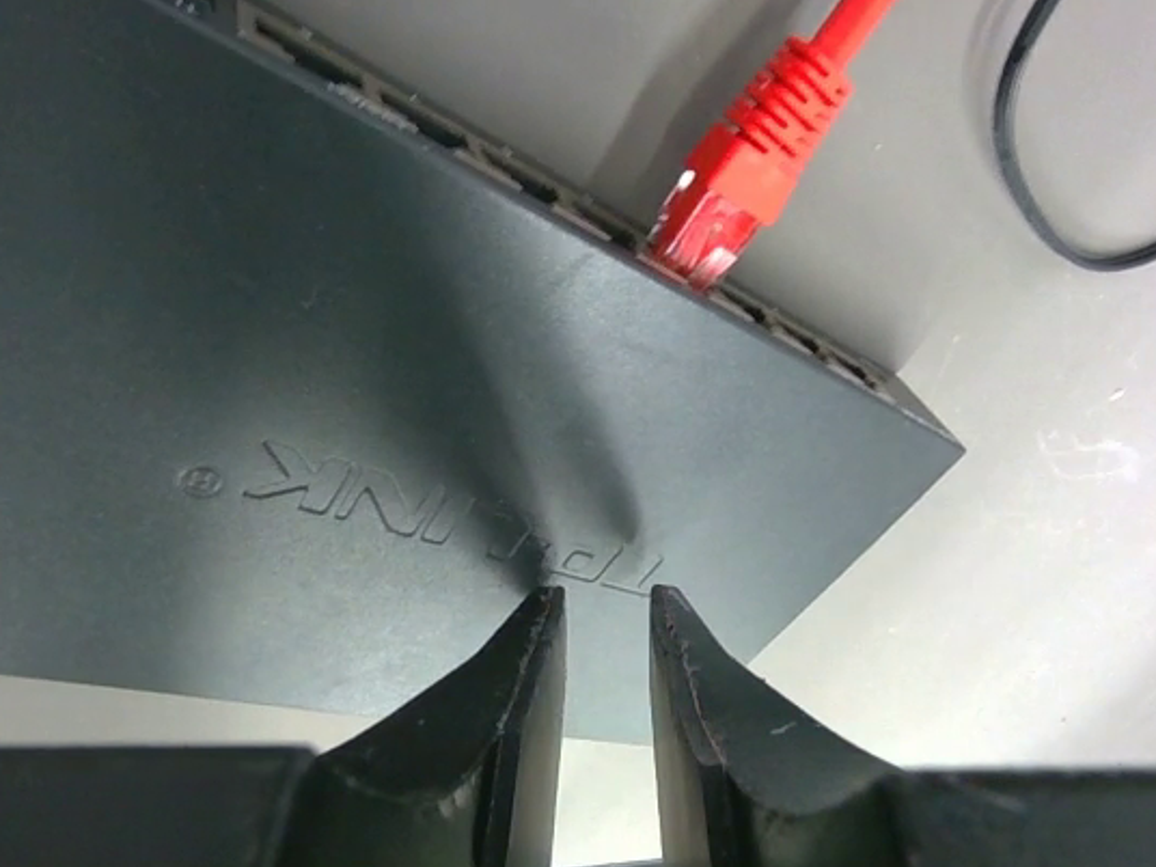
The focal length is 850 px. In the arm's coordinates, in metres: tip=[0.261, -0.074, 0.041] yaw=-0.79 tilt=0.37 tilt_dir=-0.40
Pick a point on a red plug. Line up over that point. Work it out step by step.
Red plug: at (730, 197)
Going straight down, the gripper lands at: (592, 580)
Error right in the picture ~ 0.024 m
Error up in the picture ~ 0.066 m
Picture right, in the arm's axes = (cos(yaw), sin(yaw)) = (cos(-0.79), sin(-0.79)) = (0.704, -0.710)
Picture up, in the arm's axes = (-sin(yaw), cos(yaw)) = (0.710, 0.704)
Move = error right * picture right + error up * picture up = 0.024 * (0.704, -0.710) + 0.066 * (0.710, 0.704) = (0.064, 0.029) m
Goal = tip + move = (0.261, -0.074) + (0.064, 0.029) = (0.325, -0.045) m
Length of the move = sqrt(0.064**2 + 0.029**2) = 0.070 m
Lined up to begin with (within 0.02 m)? 0.070 >= 0.02, so no
